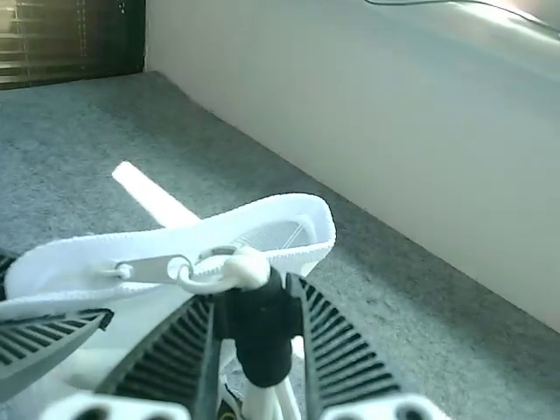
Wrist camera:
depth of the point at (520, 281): 46 cm
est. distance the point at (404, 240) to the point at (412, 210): 4 cm
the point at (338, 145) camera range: 53 cm
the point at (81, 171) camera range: 48 cm
